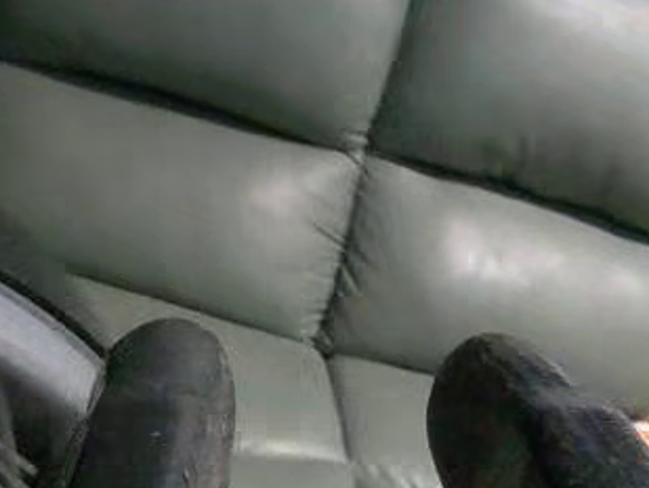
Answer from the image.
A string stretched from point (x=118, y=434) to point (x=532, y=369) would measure 4.3 centimetres.
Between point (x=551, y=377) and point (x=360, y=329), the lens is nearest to point (x=551, y=377).
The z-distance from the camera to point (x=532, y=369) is 8.8 centimetres.
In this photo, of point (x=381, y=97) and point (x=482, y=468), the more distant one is point (x=381, y=97).
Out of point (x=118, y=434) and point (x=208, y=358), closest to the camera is point (x=118, y=434).
